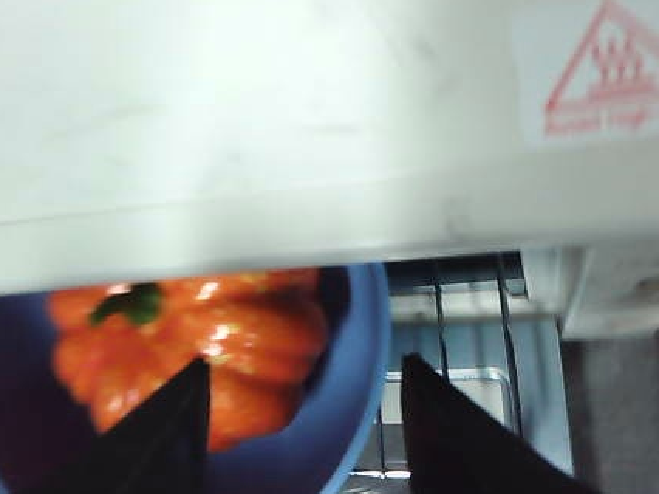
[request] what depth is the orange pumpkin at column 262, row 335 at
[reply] 18 cm.
